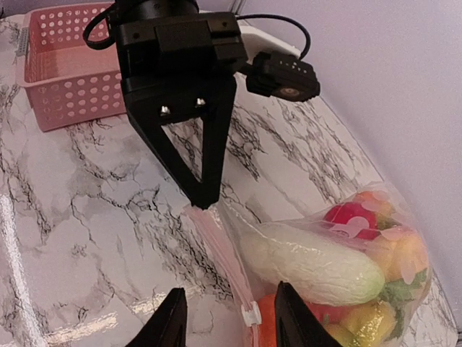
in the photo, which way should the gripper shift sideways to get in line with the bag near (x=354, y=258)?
Right.
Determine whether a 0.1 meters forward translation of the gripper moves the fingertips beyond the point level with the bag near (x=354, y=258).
Yes.
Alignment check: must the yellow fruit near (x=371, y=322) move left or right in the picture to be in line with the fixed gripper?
Left.
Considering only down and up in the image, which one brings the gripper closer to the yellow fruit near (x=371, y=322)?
Down.
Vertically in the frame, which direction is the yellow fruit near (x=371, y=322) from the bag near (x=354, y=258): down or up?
Down.
